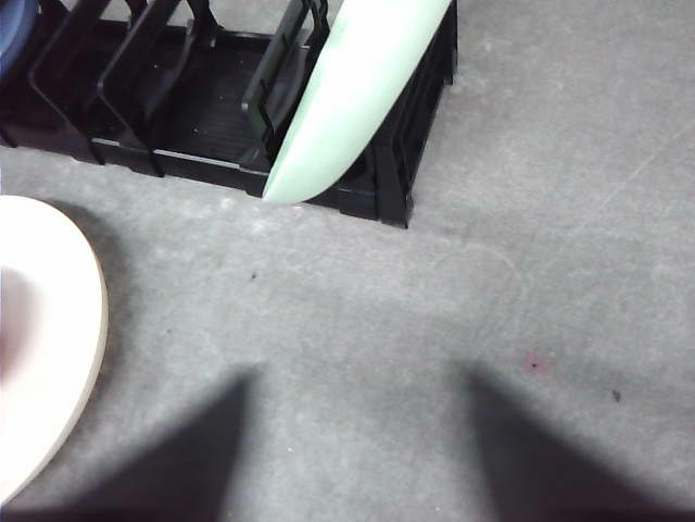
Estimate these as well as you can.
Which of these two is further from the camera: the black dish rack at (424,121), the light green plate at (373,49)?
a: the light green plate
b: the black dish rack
b
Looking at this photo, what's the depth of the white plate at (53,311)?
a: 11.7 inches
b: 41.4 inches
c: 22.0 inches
a
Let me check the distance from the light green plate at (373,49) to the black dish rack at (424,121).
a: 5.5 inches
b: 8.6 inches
a
